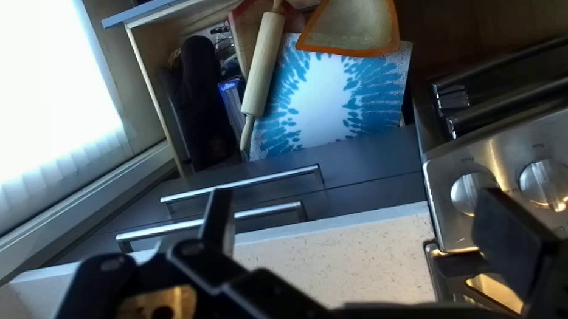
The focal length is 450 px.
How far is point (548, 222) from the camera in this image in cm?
47.2

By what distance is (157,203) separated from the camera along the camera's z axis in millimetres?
1027

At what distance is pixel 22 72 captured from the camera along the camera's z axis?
996 mm

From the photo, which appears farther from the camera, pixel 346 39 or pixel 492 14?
pixel 492 14

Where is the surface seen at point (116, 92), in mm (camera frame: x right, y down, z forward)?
(-476, -190, 1250)

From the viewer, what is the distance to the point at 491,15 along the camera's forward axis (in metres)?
1.228

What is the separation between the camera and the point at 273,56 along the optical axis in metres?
1.152

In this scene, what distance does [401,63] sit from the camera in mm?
1029

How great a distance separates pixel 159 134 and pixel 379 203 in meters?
0.934

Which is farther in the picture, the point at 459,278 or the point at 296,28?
the point at 296,28

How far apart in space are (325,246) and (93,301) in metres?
0.492

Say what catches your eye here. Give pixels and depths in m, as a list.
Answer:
- rolling pin (263,61): 1.144 m

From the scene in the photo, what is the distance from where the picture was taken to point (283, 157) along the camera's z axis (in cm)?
110.3

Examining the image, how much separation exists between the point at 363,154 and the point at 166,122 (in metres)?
0.575

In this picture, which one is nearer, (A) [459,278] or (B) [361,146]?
(A) [459,278]

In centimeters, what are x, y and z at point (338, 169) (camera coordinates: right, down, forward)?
(10.4, 1.9, 85.7)

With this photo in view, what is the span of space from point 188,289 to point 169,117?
1.162 m

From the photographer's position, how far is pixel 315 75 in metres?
1.110
